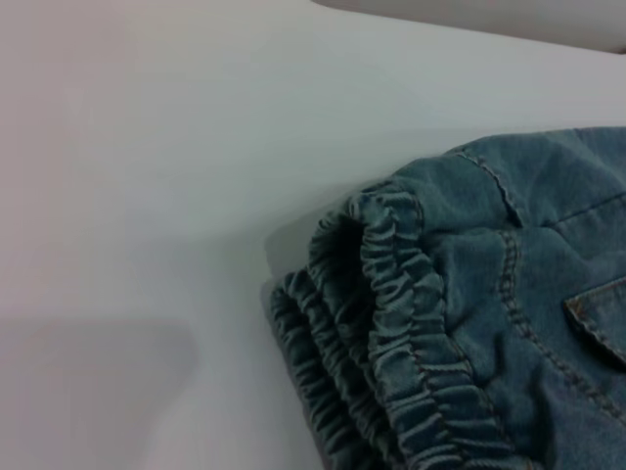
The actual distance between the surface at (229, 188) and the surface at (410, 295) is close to 98 mm.
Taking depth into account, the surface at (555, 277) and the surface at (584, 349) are 35 mm apart.
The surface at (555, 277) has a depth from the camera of 290 mm.
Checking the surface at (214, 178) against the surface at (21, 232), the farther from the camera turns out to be the surface at (214, 178).
